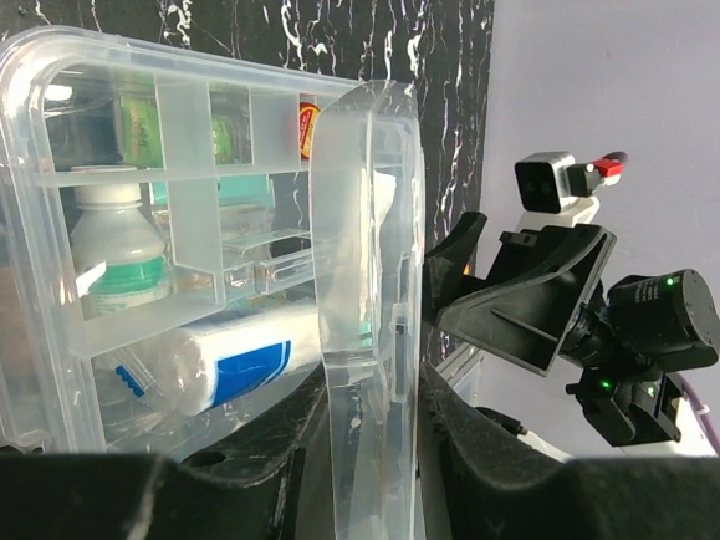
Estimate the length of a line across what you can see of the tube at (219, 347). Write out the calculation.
Real size ≈ 3.5 cm
Edges: (207, 317), (239, 396)
Size in the image = √((239 - 207)² + (396 - 317)²) = 85 px
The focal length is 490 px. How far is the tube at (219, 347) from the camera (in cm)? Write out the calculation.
Depth = focal length × real size / size in the image = 490 × 3.5 / 85 = 20.2 cm
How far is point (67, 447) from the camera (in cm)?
14.0
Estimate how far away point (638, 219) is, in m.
0.708
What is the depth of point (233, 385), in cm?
19.1
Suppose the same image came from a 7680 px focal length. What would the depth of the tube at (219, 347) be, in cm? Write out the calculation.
Depth = focal length × real size / size in the image = 7680 × 3.5 / 85 = 316.2 cm
